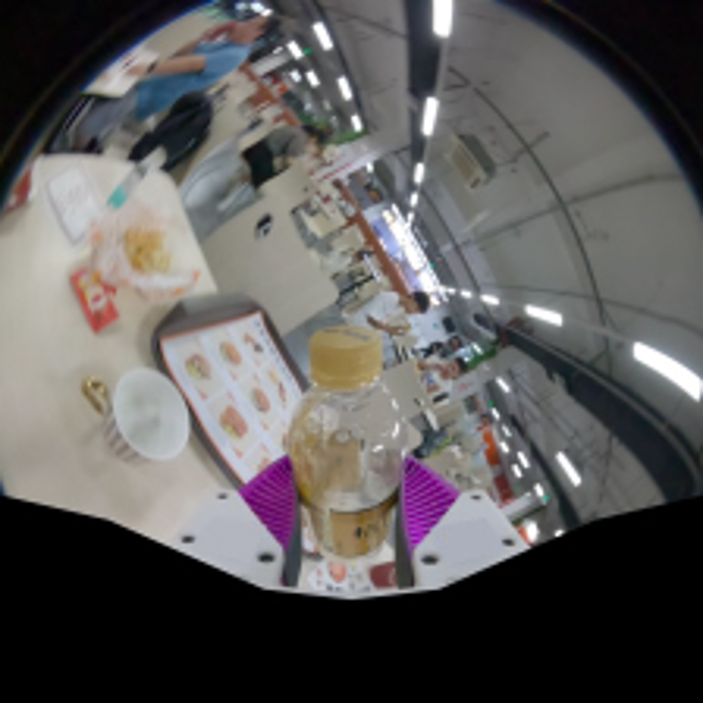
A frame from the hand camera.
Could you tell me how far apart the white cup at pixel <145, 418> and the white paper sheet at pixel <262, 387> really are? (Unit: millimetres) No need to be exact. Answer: I get 238 mm.
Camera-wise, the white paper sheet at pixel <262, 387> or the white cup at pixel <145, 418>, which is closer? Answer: The white cup is closer to the camera.
